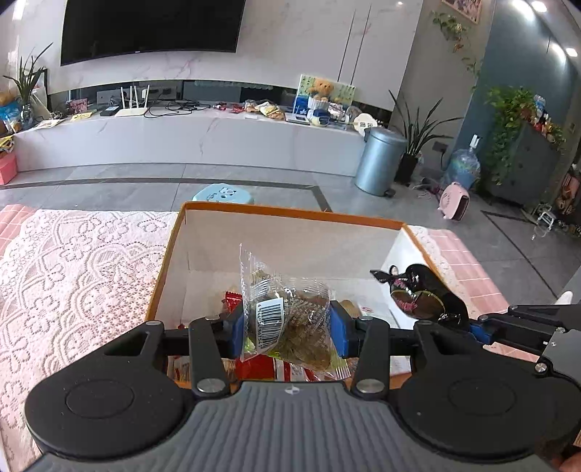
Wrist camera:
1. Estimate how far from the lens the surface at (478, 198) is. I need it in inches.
about 85.6in
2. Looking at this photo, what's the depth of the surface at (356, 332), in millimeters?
about 105mm
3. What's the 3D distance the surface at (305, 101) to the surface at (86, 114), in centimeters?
about 144.4cm
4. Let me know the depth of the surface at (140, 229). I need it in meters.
about 0.404m
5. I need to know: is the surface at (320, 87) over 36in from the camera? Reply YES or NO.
YES
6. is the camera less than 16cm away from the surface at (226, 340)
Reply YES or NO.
YES
